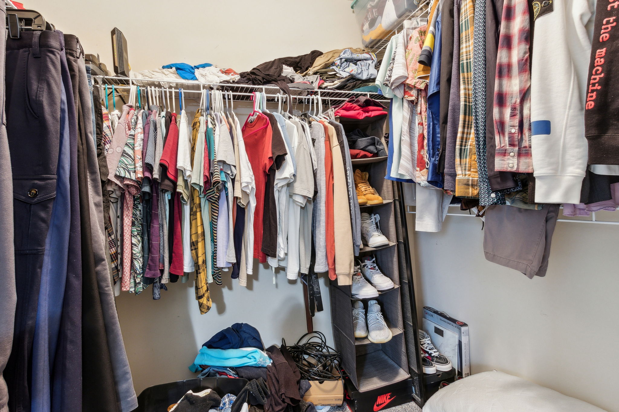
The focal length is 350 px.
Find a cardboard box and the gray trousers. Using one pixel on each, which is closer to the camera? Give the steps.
Cardboard box: pixel (448, 338), depth ≈ 194.7 cm
Gray trousers: pixel (520, 237), depth ≈ 117.0 cm
Compare the depths: 117.0 < 194.7
Closer to the camera: gray trousers
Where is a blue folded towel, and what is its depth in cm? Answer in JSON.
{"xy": [230, 357], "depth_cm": 182.2}
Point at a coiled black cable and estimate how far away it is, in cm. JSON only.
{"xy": [315, 357], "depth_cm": 197.4}
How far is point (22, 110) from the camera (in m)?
0.846
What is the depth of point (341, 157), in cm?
166.3
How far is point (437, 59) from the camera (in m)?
1.230
